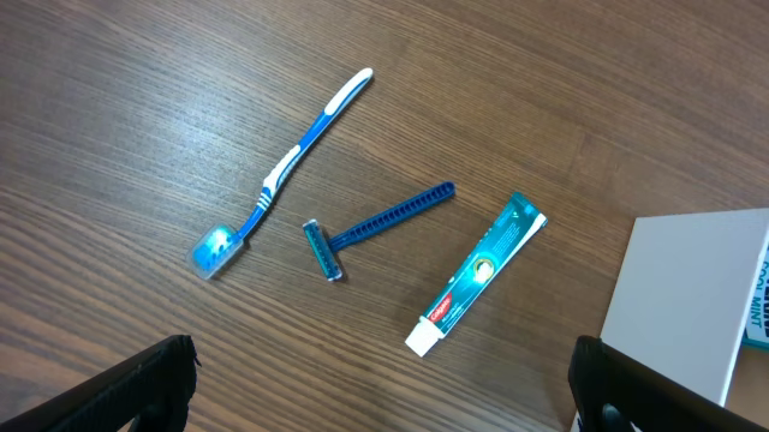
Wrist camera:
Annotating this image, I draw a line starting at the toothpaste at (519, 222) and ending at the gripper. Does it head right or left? left
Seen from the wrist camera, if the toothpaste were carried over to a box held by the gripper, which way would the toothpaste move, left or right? left
